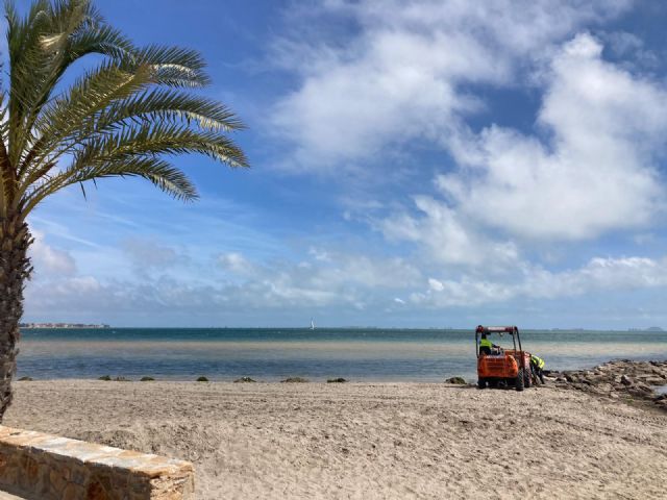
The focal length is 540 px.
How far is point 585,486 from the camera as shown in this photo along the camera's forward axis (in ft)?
26.0

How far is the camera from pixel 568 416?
498 inches

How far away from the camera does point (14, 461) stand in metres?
6.03

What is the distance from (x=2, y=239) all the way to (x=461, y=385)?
646 inches

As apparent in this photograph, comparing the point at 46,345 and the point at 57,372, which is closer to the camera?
the point at 57,372

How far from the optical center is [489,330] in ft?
58.3

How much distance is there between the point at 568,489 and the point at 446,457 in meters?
1.86

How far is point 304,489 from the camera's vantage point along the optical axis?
725 cm

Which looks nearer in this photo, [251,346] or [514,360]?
[514,360]

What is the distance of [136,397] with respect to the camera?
1555 cm

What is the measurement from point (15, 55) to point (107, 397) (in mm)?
10393

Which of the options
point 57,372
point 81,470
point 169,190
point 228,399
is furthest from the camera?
point 57,372

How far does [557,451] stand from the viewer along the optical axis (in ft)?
31.3

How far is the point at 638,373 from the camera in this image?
28.3 m

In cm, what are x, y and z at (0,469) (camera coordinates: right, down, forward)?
(-379, 249, 612)

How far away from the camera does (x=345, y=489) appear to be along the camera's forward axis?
289 inches

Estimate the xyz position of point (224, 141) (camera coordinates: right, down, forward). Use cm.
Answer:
(-183, -183, 903)

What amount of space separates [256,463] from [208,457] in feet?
2.44

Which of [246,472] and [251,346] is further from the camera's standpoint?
[251,346]

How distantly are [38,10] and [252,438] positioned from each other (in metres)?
7.56

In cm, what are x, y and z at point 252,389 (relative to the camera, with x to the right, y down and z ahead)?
(-277, 477, 1845)

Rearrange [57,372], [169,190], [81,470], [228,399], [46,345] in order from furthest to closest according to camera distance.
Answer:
[46,345] → [57,372] → [228,399] → [169,190] → [81,470]

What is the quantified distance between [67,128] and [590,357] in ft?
162
